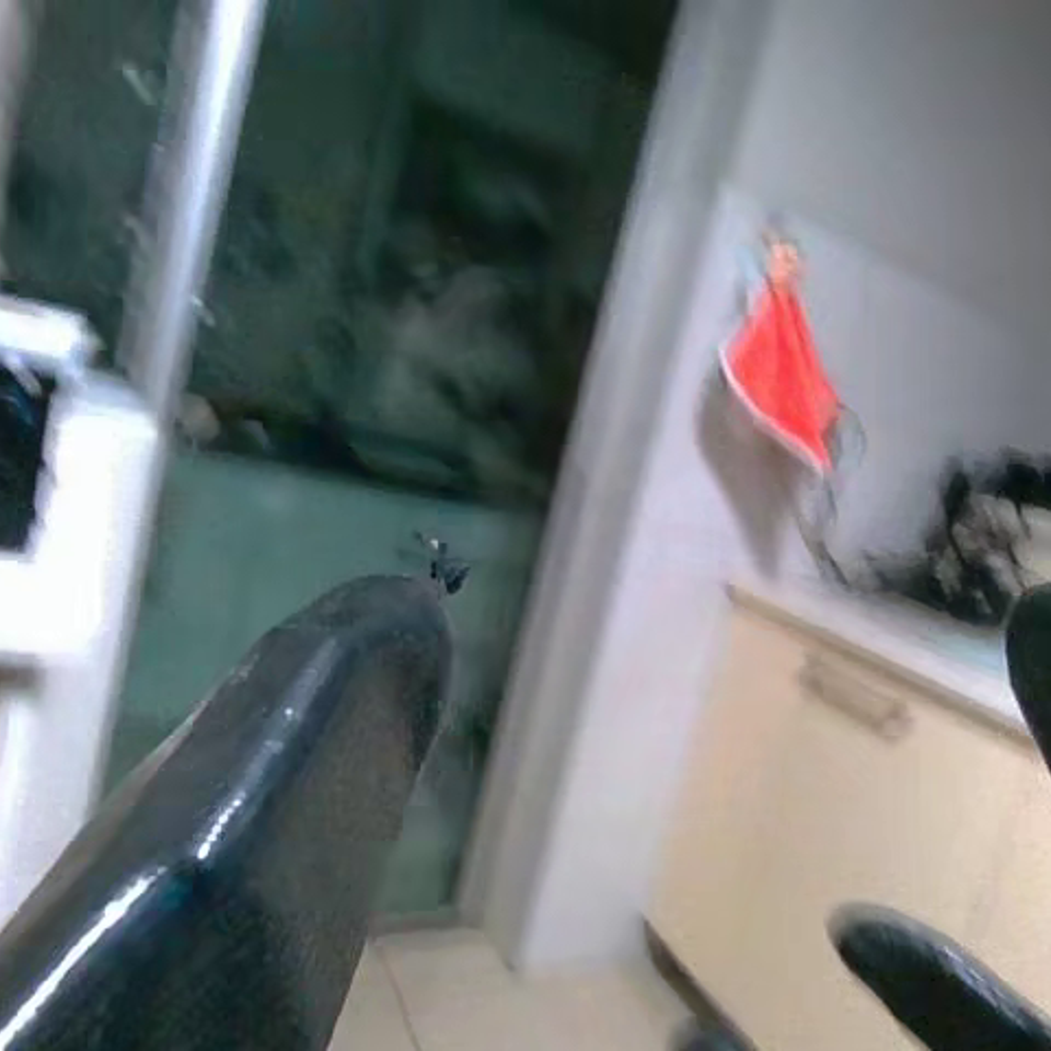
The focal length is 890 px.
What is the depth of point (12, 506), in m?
0.562
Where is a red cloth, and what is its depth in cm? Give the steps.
Position in the image: (771, 366)
Edge pixels: (751, 308), (813, 467)
Size in the image = sqrt((813 - 751)^2 + (467 - 308)^2) = 171 px
Actual size: about 22.8 cm
Depth = focal length * actual size / size in the image = 890 * 22.8 / 171 = 118.7 cm
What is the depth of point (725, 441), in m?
1.212
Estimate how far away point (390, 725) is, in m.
0.083
